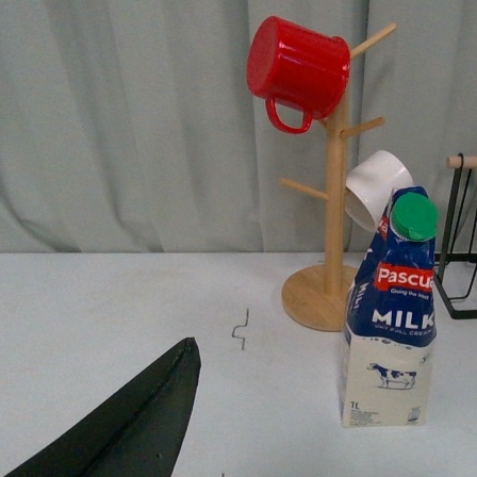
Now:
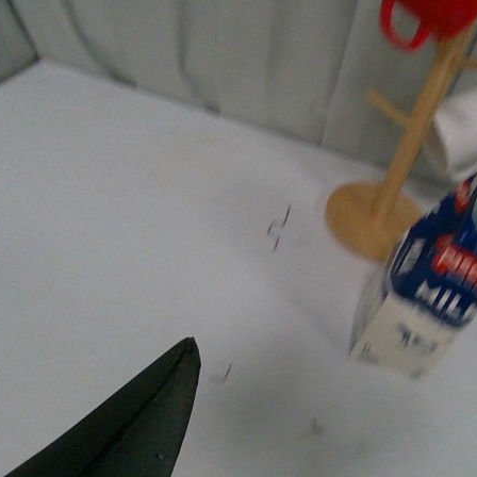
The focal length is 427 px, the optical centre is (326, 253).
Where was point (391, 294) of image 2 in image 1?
[353, 339]
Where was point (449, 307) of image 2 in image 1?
[406, 326]
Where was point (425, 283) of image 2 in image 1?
[376, 313]
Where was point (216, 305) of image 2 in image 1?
[197, 419]
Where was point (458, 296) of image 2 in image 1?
[409, 314]
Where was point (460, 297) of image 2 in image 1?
[411, 314]
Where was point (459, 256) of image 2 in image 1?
[393, 272]
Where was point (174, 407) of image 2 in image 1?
on the gripper
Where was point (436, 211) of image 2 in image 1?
[370, 250]
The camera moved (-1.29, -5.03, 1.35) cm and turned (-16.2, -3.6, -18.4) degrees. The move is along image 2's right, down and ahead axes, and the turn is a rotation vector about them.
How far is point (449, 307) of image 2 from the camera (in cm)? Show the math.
Same point in image 1: (406, 326)
Lens distortion: small
Without the rotation = (406, 326) rotated by (16.2, 3.6, 18.4) degrees = (424, 232)
Shift in y = 232 - 307 = -75 px
Pixels from centre = 232 - 253 = -21 px
Depth = (focal length * move down - pixels from centre * move ahead) / shift = (427 * (-5.03) - (-21) * 1.35) / (-75) = (-2147.81 - (-28.35)) / (-75) = -2119.46 / (-75) = 28.3 cm
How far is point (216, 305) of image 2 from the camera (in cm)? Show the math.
Same point in image 1: (197, 419)
Lens distortion: small
Without the rotation = (197, 419) rotated by (16.2, 3.6, 18.4) degrees = (207, 250)
Shift in y = 250 - 305 = -55 px
Pixels from centre = 250 - 253 = -3 px
Depth = (focal length * move down - pixels from centre * move ahead) / shift = (427 * (-5.03) - (-3) * 1.35) / (-55) = (-2147.81 - (-4.05)) / (-55) = -2143.76 / (-55) = 39.0 cm
